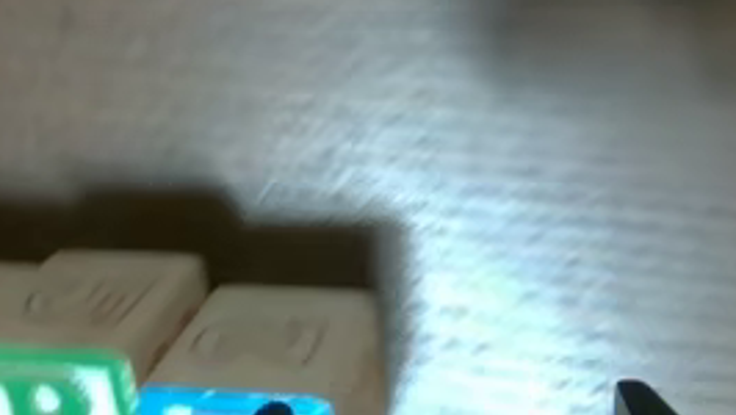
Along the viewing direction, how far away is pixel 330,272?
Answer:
approx. 157 mm
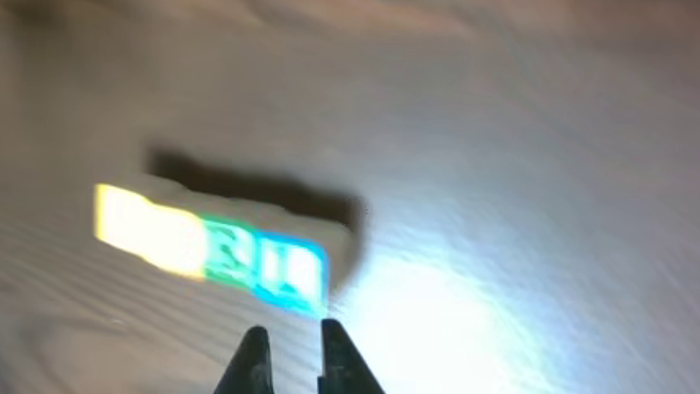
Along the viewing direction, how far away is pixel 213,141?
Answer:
approx. 254 mm
